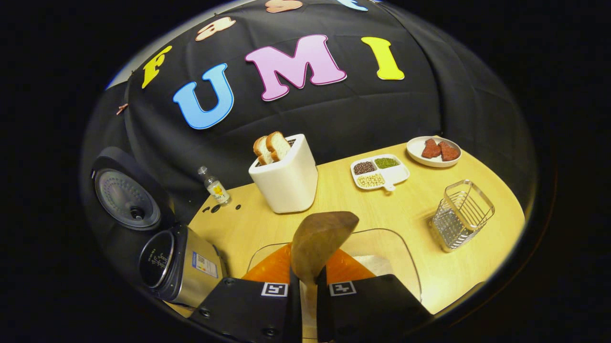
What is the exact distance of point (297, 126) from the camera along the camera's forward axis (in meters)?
0.58

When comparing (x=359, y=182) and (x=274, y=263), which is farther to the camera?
(x=359, y=182)

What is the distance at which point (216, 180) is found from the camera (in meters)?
0.52

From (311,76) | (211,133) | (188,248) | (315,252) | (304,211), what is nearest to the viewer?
(315,252)

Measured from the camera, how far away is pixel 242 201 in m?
0.55

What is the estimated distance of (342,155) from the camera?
0.66m

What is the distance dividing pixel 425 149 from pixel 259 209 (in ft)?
2.00

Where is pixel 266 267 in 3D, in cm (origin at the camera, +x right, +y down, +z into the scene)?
(-2.8, 7.4, 8.8)

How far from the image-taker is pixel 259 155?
0.35 m

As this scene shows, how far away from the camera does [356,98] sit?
0.53 metres

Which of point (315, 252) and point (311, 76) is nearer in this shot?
point (315, 252)

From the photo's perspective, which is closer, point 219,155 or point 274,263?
point 274,263

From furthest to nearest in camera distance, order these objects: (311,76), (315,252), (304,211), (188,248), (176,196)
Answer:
(176,196) → (311,76) → (304,211) → (188,248) → (315,252)

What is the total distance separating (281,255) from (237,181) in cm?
67.7

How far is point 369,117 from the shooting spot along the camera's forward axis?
0.57 metres

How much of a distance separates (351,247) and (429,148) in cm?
45.5

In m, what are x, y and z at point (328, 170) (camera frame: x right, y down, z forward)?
(0.082, -0.021, 0.540)

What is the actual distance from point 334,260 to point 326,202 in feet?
0.99

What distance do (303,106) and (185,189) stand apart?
2.795ft

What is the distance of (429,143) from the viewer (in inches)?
16.38

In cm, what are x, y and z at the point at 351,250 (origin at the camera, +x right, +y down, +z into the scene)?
(8.5, 16.0, 24.6)

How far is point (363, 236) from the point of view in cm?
26.6

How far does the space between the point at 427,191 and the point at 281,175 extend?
13.99 inches
